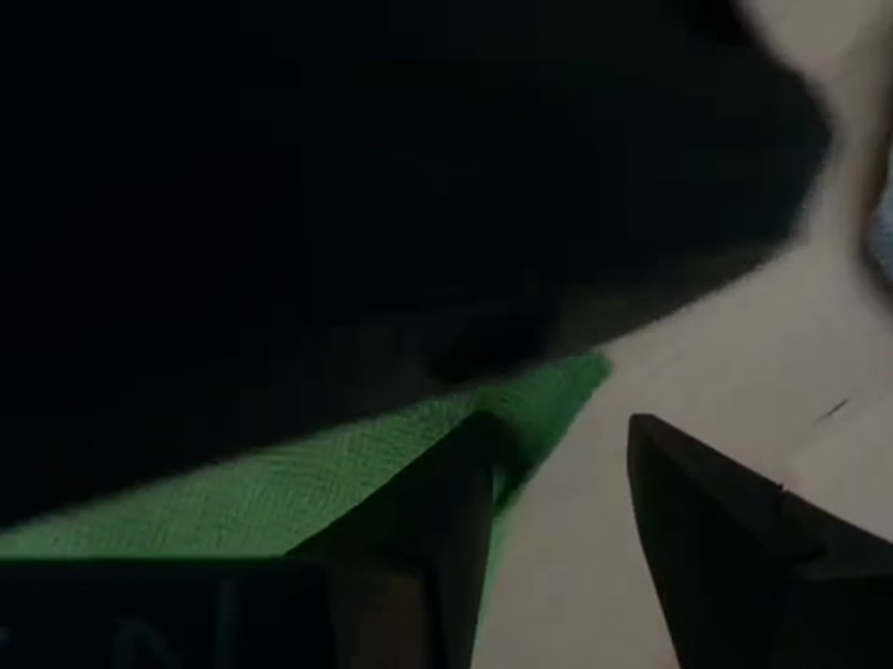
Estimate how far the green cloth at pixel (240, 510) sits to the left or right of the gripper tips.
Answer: 67 millimeters left
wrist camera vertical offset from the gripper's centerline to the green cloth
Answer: 22 millimeters down
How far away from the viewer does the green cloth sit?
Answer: 126 millimeters
